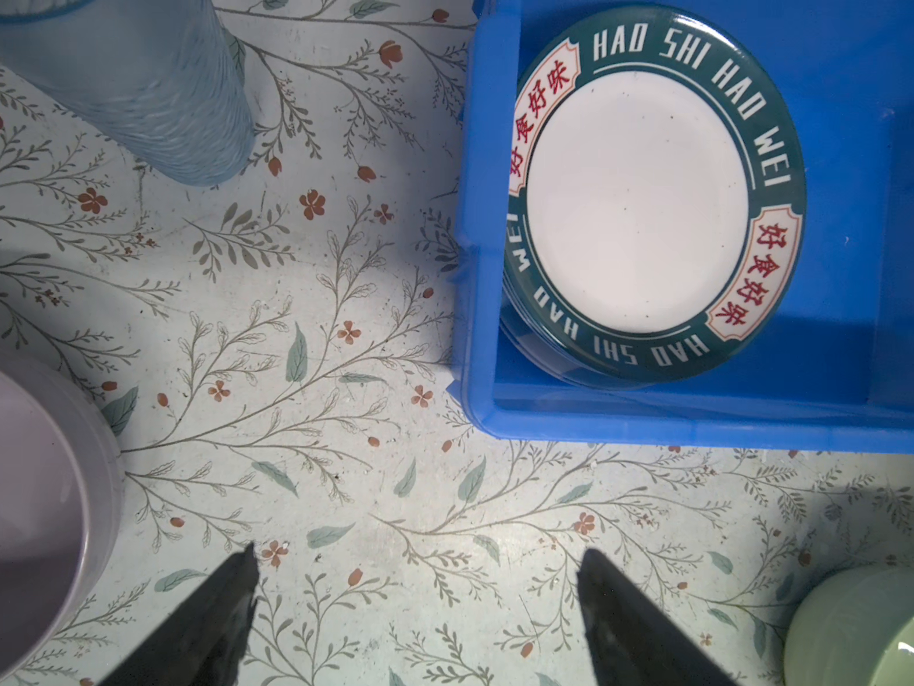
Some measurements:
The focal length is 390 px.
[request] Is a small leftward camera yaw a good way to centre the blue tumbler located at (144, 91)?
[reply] Yes
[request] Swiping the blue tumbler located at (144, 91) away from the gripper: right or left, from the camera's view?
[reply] Left
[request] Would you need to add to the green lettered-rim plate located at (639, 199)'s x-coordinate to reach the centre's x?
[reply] No
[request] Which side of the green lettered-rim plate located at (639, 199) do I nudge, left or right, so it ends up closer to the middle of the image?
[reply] Right
